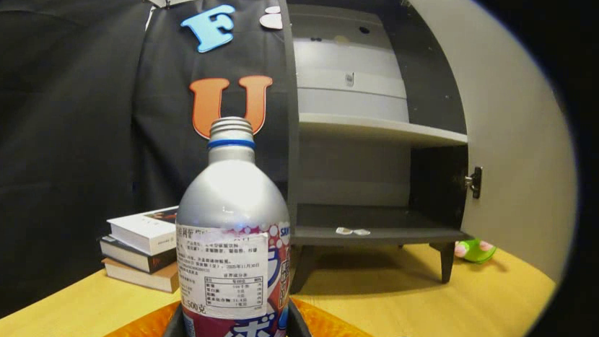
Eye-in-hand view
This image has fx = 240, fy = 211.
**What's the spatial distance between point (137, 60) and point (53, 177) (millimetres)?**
around 631 millimetres

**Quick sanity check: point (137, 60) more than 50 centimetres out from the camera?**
yes

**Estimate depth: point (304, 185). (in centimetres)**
around 59.2 centimetres

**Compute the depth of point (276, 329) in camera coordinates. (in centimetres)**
around 8.7 centimetres

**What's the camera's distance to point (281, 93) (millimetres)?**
around 812 millimetres

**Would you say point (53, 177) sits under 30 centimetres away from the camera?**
no

